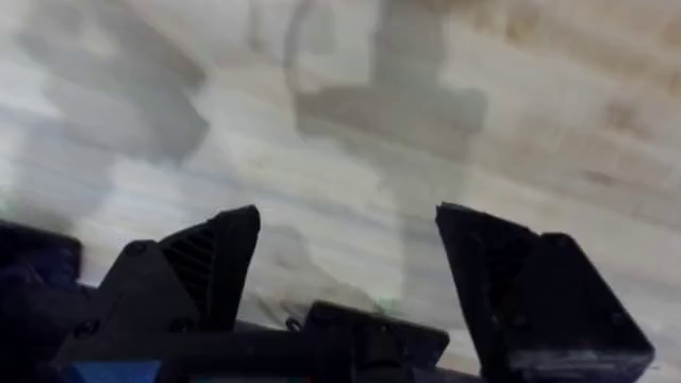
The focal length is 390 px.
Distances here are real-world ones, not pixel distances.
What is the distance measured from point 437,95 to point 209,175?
0.873 ft

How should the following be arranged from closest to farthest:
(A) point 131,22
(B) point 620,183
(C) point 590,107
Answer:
1. (A) point 131,22
2. (C) point 590,107
3. (B) point 620,183

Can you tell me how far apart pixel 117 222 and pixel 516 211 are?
477mm

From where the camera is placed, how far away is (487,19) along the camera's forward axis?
37.6 cm

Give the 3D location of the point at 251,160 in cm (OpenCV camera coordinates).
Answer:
(-10.4, -2.9, 43.3)

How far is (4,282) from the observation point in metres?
0.471

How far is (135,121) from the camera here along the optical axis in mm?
414

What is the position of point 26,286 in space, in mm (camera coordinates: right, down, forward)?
(-392, 124, 478)

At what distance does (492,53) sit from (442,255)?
0.244m

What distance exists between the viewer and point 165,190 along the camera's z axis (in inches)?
17.65

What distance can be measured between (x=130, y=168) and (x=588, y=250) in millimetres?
559

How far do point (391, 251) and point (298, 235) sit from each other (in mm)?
117

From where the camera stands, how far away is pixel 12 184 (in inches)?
17.45

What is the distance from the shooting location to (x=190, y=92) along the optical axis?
402mm

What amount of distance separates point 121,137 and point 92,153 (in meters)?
0.041

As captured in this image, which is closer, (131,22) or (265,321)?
(131,22)

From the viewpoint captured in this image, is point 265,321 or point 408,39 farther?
point 265,321

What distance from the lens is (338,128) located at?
42.0 centimetres

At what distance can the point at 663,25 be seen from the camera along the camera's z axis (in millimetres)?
379

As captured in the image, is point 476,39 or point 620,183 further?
point 620,183

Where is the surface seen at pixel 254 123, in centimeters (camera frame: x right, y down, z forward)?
(-9.6, -6.7, 41.7)

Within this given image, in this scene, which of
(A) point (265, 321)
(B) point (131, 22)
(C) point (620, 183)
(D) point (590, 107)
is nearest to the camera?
(B) point (131, 22)

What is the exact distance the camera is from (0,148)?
0.425 m
